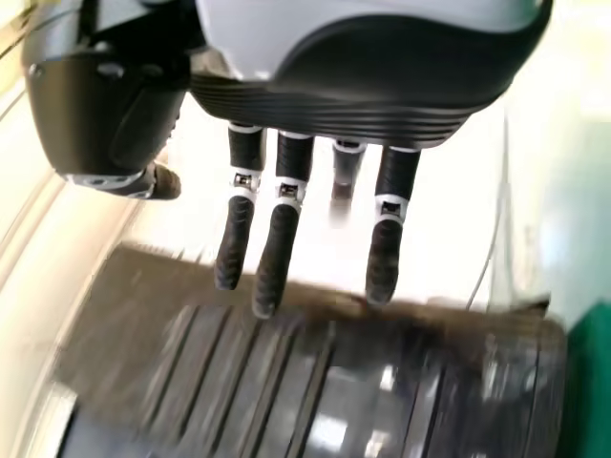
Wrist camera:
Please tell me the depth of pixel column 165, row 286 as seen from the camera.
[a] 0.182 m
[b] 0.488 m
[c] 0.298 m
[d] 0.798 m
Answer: [a]
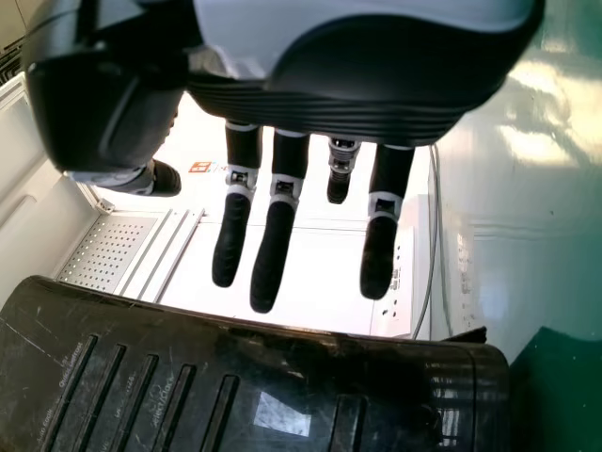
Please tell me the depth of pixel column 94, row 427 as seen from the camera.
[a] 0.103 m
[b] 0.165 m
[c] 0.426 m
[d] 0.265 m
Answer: [a]
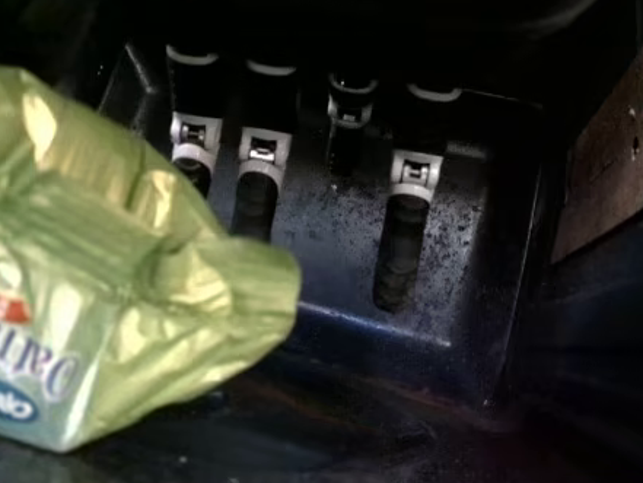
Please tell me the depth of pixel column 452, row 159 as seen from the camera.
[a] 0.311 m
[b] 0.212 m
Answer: [a]
